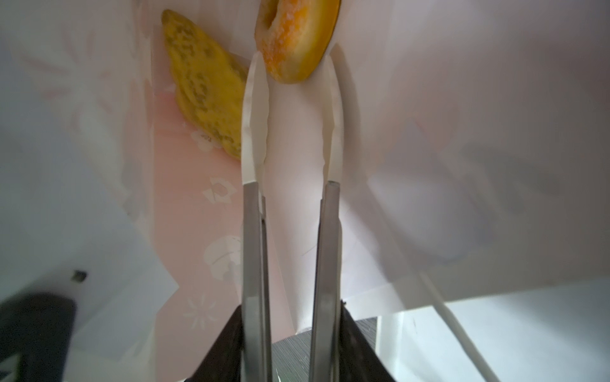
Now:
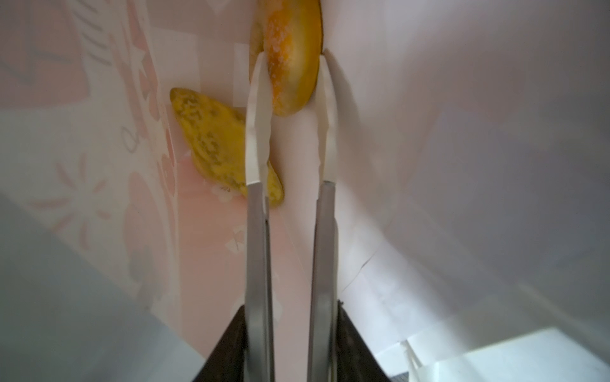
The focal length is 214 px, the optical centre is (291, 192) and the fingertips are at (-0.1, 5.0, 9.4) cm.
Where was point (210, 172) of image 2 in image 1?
[194, 116]
